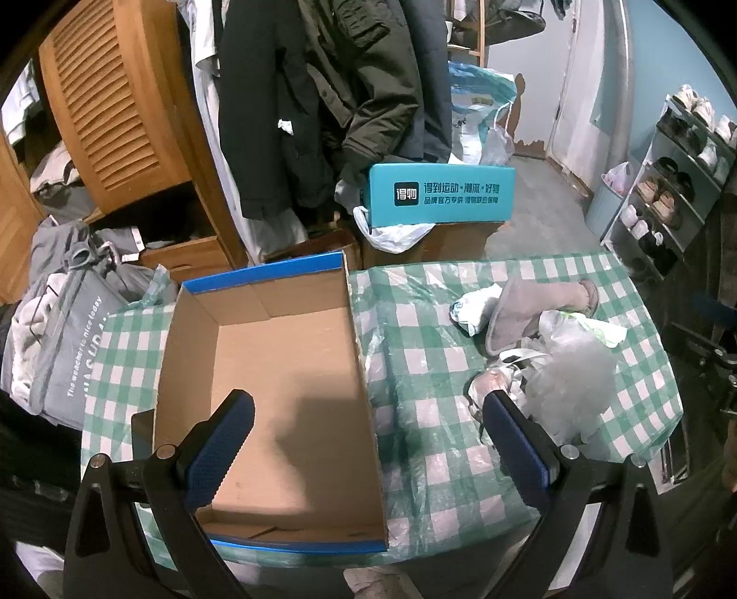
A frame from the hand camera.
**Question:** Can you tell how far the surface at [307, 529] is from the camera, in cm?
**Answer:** approx. 24.7 cm

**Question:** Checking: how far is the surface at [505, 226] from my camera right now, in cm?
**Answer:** approx. 106.8 cm

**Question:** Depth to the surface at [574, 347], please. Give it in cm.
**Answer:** approx. 26.1 cm

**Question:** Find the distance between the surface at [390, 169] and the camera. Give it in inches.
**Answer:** approx. 20.0 in

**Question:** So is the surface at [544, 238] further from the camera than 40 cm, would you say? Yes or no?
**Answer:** yes

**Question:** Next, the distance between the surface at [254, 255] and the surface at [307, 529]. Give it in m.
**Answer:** approx. 0.723 m

